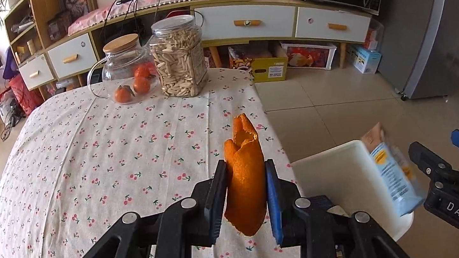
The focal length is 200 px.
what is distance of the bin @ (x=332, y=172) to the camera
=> 16 inches
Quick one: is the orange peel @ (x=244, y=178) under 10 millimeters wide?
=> No
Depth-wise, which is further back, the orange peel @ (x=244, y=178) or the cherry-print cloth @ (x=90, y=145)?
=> The cherry-print cloth
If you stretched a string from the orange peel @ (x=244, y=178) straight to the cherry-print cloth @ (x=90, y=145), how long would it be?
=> 14 inches
